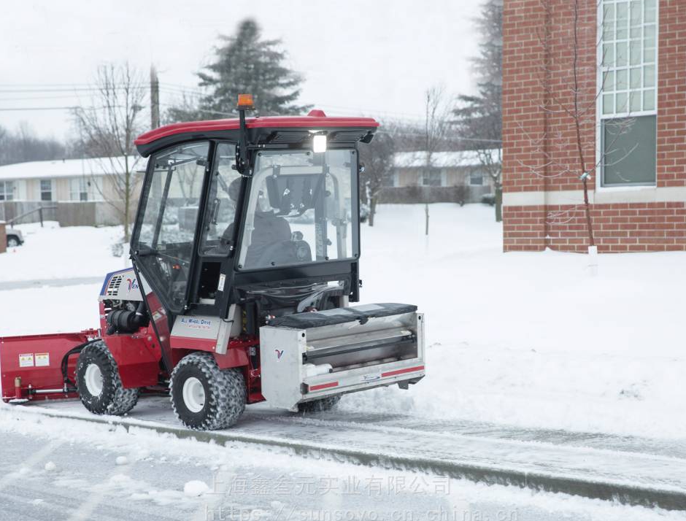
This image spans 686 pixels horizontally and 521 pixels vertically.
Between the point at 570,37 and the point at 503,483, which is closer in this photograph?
the point at 503,483

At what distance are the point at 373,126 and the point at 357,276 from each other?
4.91 ft

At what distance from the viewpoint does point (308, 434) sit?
7.28 m

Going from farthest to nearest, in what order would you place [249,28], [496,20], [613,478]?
1. [496,20]
2. [249,28]
3. [613,478]

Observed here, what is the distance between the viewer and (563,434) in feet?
23.3

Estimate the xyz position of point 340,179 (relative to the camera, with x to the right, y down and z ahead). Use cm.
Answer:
(-2, -72, 786)

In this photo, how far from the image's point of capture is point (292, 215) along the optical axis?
7596 mm

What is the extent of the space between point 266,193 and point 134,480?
100 inches

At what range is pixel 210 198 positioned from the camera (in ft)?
24.3

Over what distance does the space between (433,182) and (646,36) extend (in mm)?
43339

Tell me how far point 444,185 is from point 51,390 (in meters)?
51.0

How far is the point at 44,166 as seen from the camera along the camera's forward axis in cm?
6220

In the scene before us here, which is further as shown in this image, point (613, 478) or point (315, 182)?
point (315, 182)

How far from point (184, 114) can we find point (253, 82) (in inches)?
156

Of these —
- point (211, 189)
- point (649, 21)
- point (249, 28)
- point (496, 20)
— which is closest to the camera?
point (211, 189)

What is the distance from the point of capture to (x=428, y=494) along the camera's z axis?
5.78 m

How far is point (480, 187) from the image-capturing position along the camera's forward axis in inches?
2222

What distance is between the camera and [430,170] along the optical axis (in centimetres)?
4811

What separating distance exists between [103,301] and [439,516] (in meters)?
4.75

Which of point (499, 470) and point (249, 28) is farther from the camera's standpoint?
point (249, 28)

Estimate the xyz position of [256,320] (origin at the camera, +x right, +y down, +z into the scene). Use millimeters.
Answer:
(-747, 520, 7559)

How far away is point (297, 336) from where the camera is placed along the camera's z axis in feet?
22.5

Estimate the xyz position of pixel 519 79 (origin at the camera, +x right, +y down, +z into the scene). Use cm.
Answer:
(316, -323, 1563)
